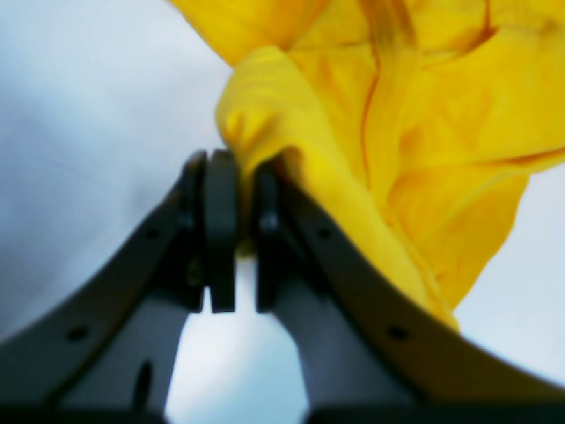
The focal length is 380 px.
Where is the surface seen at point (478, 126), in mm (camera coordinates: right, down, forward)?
(89, -40, 185)

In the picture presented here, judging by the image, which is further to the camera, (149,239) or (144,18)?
(144,18)

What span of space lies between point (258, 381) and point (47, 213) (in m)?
0.158

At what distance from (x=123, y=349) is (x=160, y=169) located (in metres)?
0.176

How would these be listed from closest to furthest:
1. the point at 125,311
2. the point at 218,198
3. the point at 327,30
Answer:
the point at 125,311 < the point at 218,198 < the point at 327,30

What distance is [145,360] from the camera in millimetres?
71

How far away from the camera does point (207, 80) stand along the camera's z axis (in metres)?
0.227

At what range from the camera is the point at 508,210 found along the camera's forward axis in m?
0.198

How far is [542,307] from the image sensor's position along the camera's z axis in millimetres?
230

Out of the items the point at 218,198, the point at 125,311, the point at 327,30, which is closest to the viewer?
the point at 125,311

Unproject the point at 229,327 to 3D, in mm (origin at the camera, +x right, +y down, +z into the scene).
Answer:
(-31, 65, 218)

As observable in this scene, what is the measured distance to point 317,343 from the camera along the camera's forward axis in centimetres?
7.9

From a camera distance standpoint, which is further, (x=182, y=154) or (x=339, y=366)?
(x=182, y=154)

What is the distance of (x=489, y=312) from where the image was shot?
228 mm

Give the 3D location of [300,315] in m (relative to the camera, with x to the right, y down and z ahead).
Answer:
(0.004, 0.023, 0.087)

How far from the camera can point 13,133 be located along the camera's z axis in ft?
0.716

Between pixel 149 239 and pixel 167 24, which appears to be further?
pixel 167 24

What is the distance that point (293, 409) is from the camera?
217mm

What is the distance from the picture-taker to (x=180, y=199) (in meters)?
0.092

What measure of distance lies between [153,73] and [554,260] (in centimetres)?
25.7

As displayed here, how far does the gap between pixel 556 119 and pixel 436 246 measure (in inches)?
3.15

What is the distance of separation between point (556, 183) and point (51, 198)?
0.972 feet
